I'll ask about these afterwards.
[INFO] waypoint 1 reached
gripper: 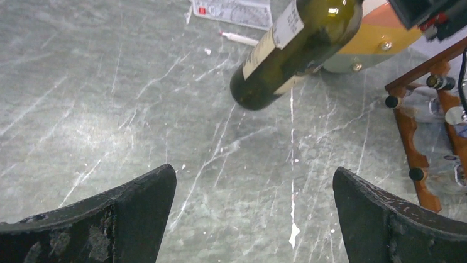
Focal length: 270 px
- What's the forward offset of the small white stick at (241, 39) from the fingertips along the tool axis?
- 40.9 cm.
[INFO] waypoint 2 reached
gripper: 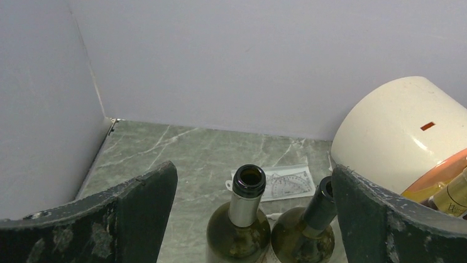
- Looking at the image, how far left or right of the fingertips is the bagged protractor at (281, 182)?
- Right by 4.1 cm.
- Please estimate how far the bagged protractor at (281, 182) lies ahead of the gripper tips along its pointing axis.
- 21.3 cm.
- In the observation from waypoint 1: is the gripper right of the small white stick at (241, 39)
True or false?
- True.
